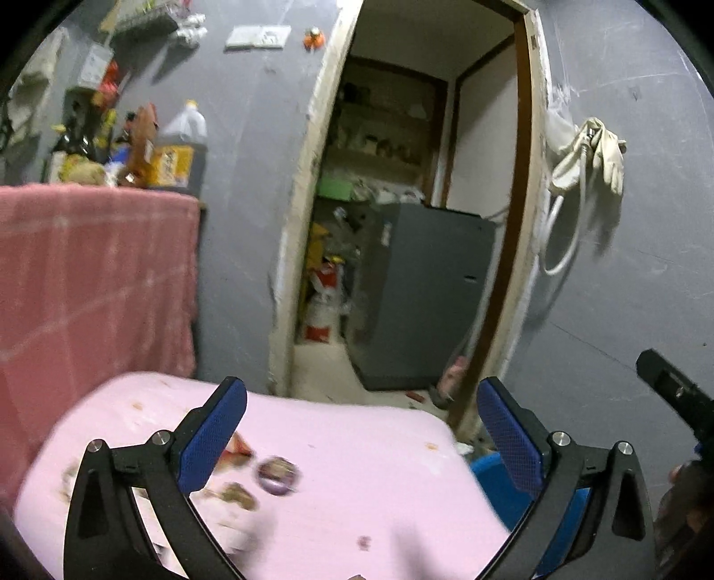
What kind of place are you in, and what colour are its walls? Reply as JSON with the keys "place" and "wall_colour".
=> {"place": "indoor room in a home", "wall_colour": "grey"}
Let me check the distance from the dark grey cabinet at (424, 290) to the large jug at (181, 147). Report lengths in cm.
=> 100.7
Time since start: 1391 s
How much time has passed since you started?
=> 1391 s
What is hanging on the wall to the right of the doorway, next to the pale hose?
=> a pair of whitish gloves
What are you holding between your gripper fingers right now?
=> nothing
